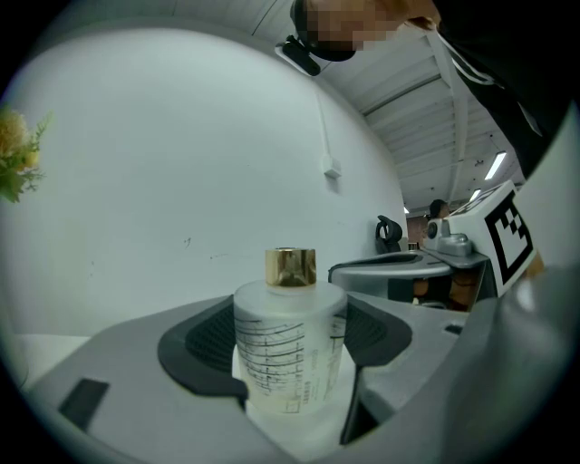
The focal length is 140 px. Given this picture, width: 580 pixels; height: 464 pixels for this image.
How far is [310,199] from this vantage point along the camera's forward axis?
1.618 feet

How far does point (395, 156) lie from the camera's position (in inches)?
77.58

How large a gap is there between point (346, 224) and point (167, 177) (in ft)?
2.19

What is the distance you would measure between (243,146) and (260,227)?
25.2 centimetres

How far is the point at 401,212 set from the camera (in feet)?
4.65

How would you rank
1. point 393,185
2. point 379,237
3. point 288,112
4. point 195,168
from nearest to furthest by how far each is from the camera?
1. point 195,168
2. point 288,112
3. point 379,237
4. point 393,185

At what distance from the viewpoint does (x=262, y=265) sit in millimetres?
366

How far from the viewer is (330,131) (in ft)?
2.09

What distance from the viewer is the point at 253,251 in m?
0.36

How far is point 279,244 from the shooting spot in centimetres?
40.4

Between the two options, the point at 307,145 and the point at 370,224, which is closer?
the point at 307,145

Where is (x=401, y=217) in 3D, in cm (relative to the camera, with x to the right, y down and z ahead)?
(135.0, -15.1, 138.1)

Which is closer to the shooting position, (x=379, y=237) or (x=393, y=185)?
(x=379, y=237)

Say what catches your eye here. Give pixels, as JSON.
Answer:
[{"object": "bottle", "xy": [288, 362]}]

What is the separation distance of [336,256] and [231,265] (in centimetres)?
40.9

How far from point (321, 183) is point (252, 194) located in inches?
11.85

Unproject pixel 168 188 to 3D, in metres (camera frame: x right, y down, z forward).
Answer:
(-0.282, -0.098, 0.246)

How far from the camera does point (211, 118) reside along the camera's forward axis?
30.3 centimetres
